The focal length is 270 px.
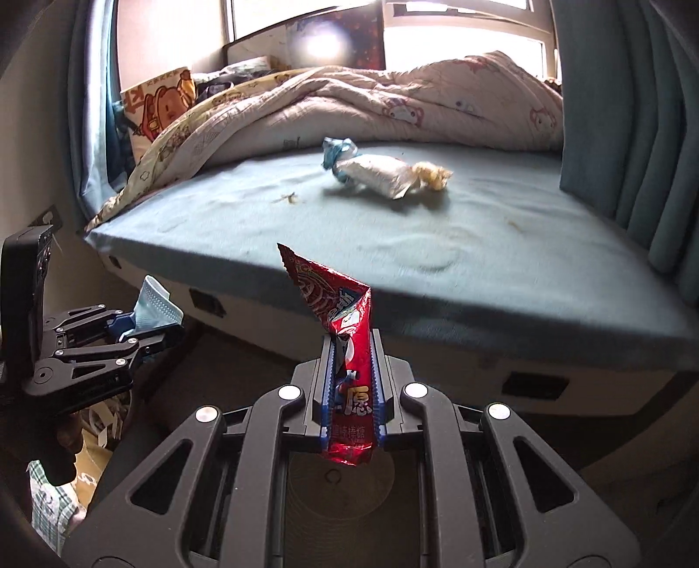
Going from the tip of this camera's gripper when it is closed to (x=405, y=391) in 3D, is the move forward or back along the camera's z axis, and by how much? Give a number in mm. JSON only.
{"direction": "back", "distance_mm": 55}

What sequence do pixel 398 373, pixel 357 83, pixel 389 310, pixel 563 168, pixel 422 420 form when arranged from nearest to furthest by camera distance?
pixel 422 420
pixel 398 373
pixel 389 310
pixel 563 168
pixel 357 83

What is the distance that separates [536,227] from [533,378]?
0.161 meters

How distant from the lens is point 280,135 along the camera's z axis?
23.56 inches

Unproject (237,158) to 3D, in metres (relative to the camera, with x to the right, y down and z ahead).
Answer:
(-0.302, -0.313, 0.623)

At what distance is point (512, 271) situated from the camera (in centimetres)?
19.1

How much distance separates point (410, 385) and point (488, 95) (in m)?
0.631

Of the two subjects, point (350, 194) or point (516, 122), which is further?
point (516, 122)

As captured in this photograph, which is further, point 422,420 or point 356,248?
point 356,248

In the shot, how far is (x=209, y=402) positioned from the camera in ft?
2.967

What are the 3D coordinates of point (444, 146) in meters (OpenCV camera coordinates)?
(0.219, -0.304, 0.553)

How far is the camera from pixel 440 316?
178 mm

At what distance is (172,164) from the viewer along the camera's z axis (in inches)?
21.57

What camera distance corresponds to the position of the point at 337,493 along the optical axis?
2.007ft

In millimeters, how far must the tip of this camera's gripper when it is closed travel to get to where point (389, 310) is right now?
69

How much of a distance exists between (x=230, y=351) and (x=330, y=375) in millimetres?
1197

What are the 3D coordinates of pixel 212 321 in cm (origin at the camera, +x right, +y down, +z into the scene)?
(-23.0, 7.6, 40.3)

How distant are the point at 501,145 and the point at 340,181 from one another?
0.439 metres

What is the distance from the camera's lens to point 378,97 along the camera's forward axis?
577mm

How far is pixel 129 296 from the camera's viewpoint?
2.664ft

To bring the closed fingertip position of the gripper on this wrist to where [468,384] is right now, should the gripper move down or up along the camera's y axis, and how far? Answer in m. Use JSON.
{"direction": "down", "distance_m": 0.081}

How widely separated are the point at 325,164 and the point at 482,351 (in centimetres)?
32.3

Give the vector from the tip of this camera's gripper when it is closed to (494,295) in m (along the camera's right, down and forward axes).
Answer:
(0.101, -0.023, 0.044)

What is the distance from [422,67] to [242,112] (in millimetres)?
483

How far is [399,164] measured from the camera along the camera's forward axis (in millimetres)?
306

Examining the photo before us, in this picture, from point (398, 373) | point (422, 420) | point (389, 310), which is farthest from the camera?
point (389, 310)

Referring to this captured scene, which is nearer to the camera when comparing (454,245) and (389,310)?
(389,310)
